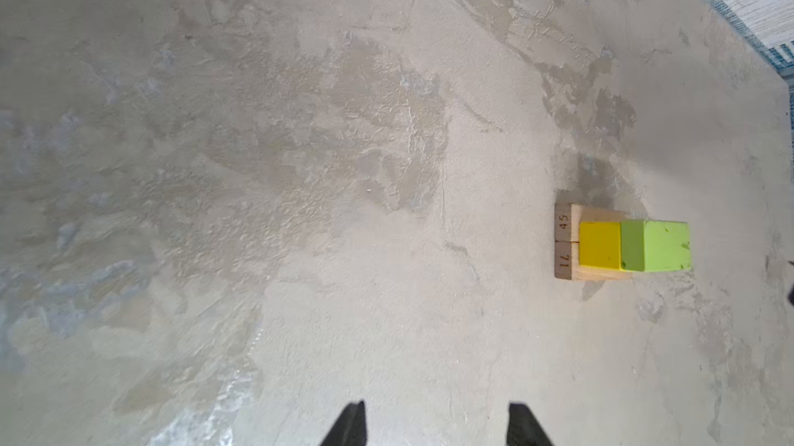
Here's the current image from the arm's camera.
How much does the wrist need to advance for the fingertips to be even with the small green square at (x=653, y=240)?
128 mm

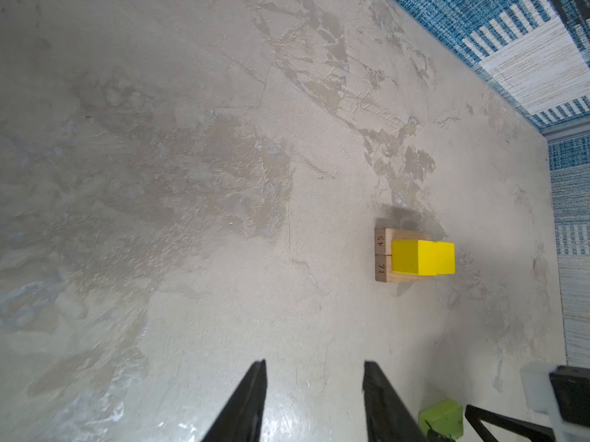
How much does the wrist need to advance for the fingertips to be even with the yellow cube?
122 mm

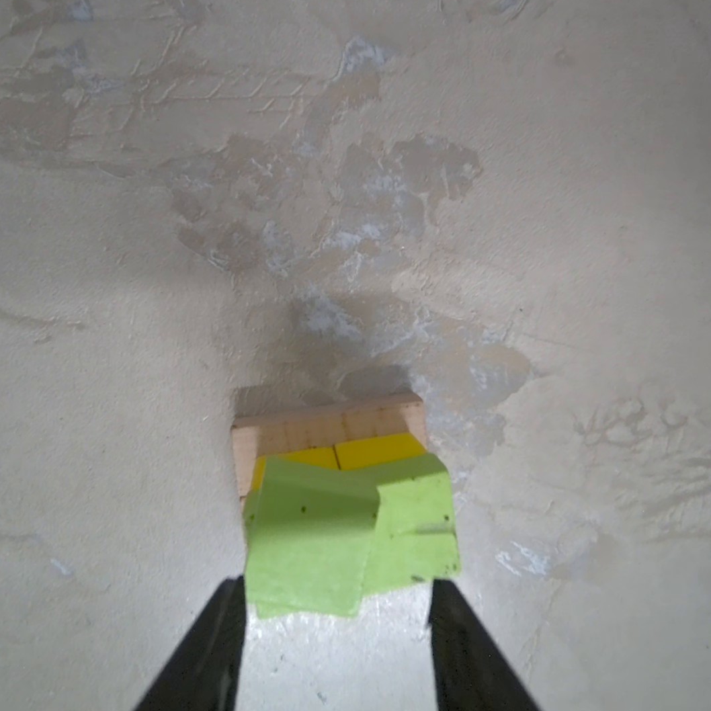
How much does the wrist need to advance for the fingertips to be even with the green slab at (x=312, y=514)?
19 mm

